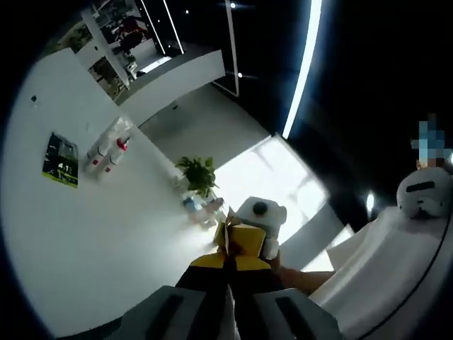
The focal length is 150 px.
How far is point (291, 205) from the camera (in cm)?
249.1
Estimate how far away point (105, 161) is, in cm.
29.8
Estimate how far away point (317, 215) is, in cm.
242.3
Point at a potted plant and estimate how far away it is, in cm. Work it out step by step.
Pixel: (199, 173)
Edge pixels: (193, 158), (199, 195)
Span in pixels = √((199 − 193)² + (195 − 158)²) = 37 px
Physical span ≈ 29.8 cm
Distance = focal length × physical span ÷ span in pixels = 150 × 29.8 ÷ 37 = 120.8 cm
